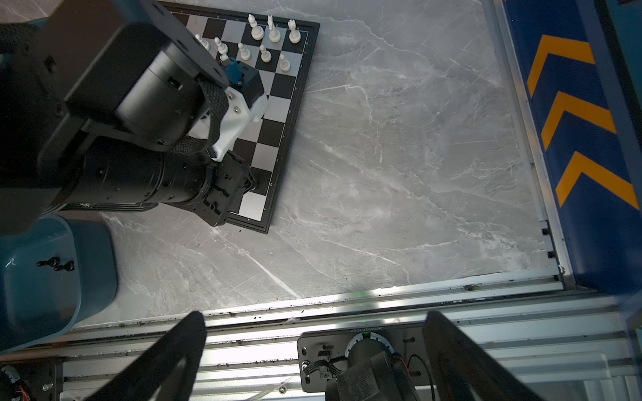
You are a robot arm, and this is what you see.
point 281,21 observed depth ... 14.2 in
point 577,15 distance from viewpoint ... 11.2 in
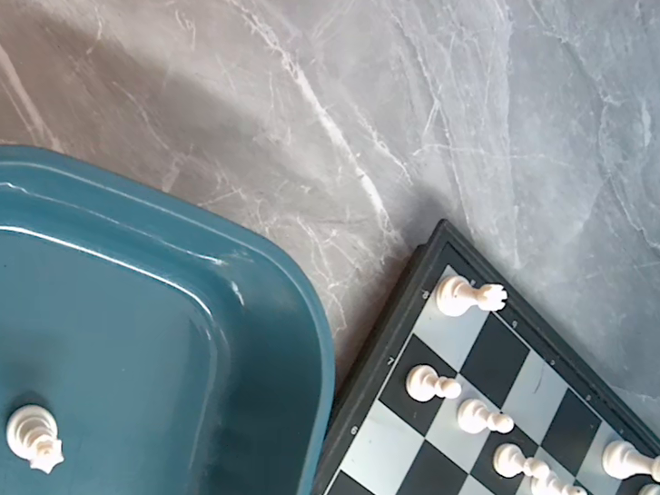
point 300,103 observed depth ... 12.0 in
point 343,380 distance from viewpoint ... 12.2 in
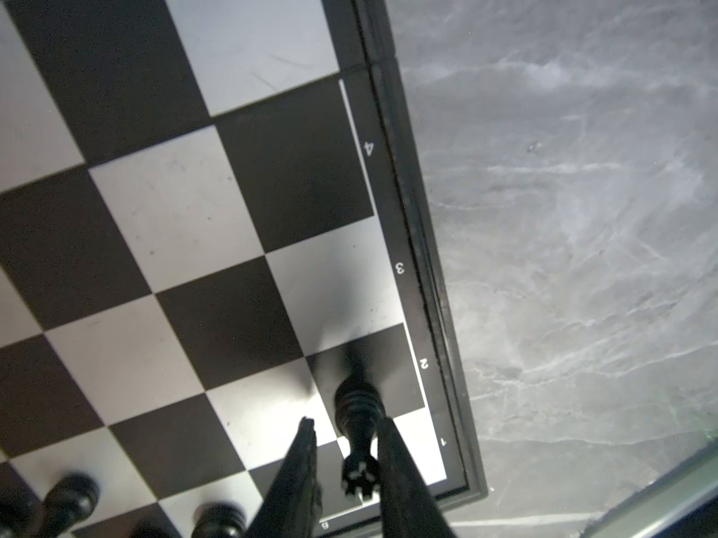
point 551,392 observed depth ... 5.8 in
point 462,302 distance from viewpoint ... 5.0 in
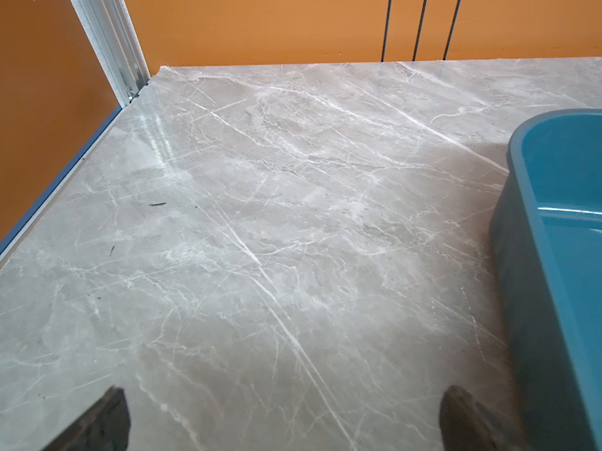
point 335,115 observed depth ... 12.7 in
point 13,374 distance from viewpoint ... 6.9 in
